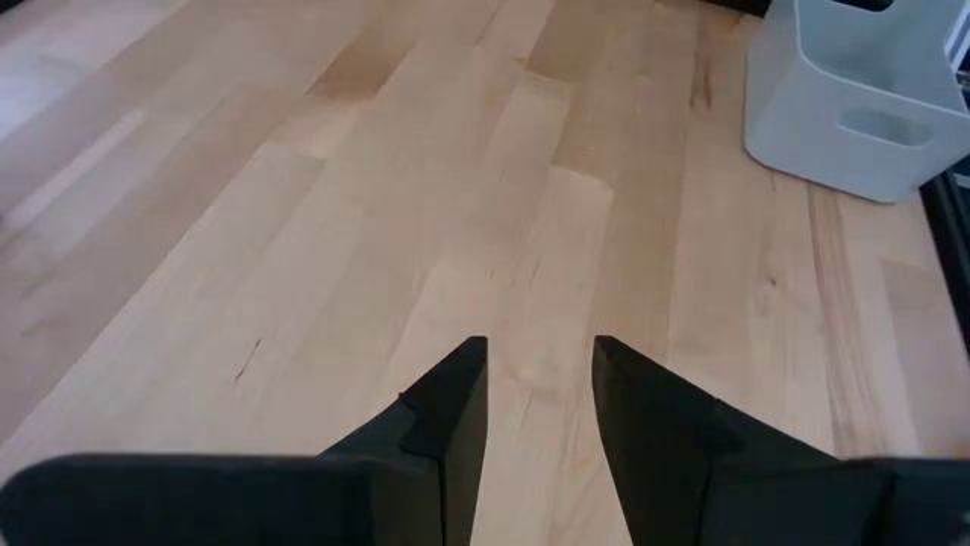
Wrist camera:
1. Fingertips to the white bin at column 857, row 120, what's the distance? Round it.
Distance is 14 inches.
